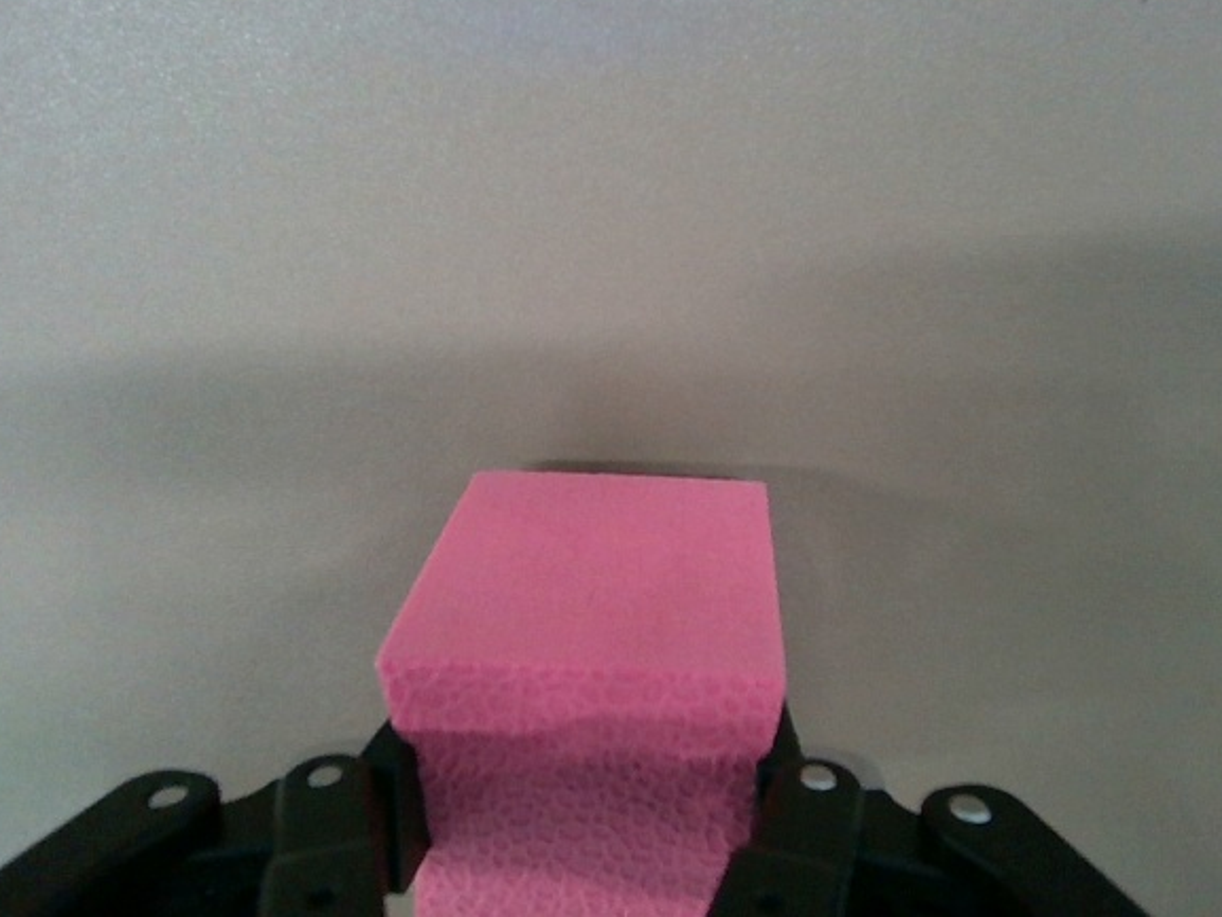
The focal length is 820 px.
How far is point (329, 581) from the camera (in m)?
0.187
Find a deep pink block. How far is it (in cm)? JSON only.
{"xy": [583, 674], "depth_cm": 12.0}
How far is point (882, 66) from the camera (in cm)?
15.3
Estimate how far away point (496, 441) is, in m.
0.176
